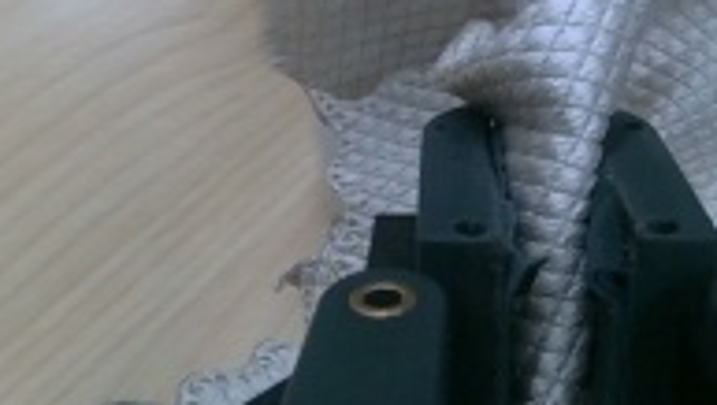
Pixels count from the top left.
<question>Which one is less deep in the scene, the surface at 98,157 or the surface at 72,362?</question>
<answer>the surface at 72,362</answer>
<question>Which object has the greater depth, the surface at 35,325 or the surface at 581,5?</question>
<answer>the surface at 35,325</answer>
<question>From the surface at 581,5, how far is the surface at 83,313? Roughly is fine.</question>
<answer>153 mm</answer>
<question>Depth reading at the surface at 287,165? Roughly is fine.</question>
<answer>228 mm</answer>
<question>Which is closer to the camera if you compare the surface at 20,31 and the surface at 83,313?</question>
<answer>the surface at 83,313</answer>
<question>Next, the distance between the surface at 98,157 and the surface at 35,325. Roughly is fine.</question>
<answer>51 mm</answer>
